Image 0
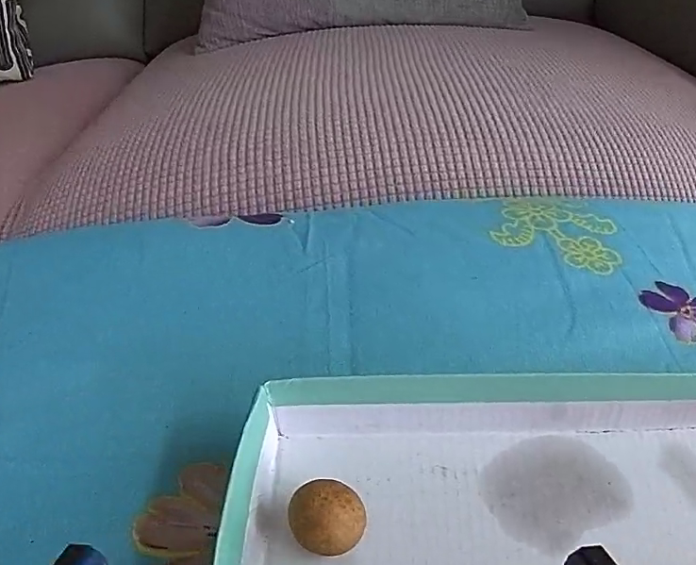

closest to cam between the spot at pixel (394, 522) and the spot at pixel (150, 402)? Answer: spot at pixel (394, 522)
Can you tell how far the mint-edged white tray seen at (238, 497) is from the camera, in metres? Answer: 0.176
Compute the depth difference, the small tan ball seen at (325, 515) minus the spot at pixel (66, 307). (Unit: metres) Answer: -0.124
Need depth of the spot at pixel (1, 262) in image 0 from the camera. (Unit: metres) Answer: 0.337
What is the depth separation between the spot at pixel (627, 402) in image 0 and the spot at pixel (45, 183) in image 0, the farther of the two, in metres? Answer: 0.257
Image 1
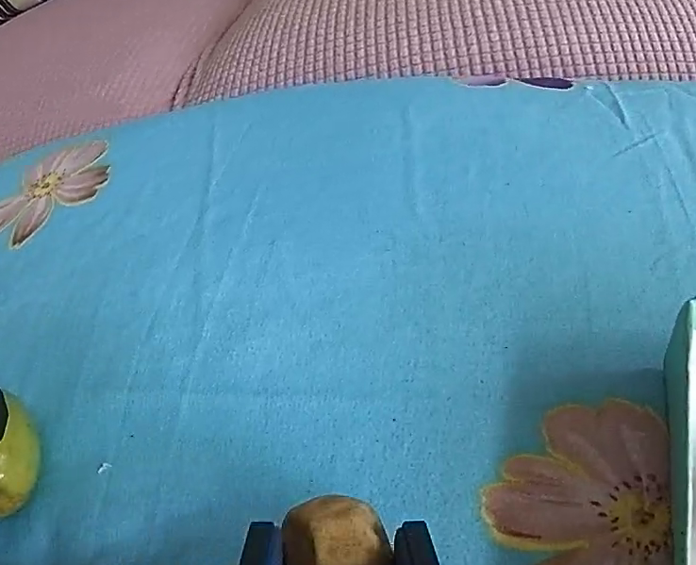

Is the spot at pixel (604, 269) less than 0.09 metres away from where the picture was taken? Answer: No
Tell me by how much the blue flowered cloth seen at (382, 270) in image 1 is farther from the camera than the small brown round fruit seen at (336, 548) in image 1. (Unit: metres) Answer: 0.095
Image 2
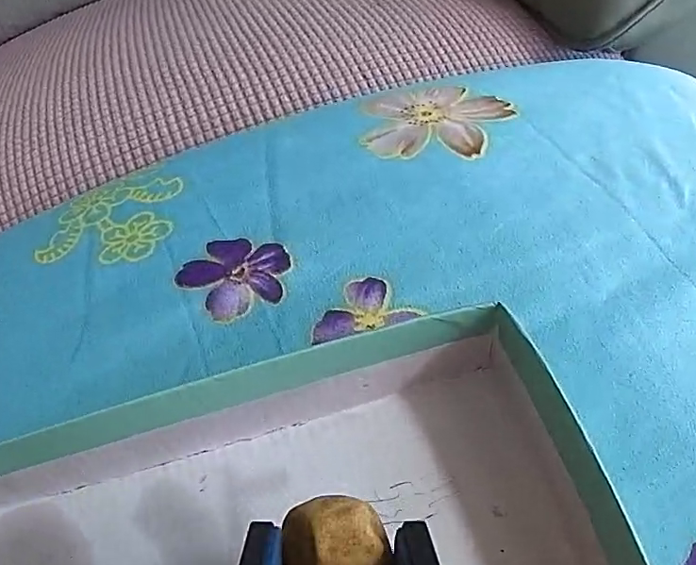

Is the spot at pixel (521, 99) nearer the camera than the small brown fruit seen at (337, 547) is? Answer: No
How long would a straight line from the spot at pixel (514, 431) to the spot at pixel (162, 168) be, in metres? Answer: 0.227
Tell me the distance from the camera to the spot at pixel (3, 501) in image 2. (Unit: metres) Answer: 0.168
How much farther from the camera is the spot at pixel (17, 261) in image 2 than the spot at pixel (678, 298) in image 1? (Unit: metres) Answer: 0.100
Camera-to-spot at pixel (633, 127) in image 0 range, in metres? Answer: 0.444
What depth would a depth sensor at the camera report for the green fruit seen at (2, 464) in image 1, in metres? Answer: 0.160
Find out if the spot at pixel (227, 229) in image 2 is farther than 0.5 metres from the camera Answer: No
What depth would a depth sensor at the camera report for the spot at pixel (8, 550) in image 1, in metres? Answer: 0.157
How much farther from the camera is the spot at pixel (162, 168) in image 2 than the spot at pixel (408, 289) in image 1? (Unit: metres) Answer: 0.107
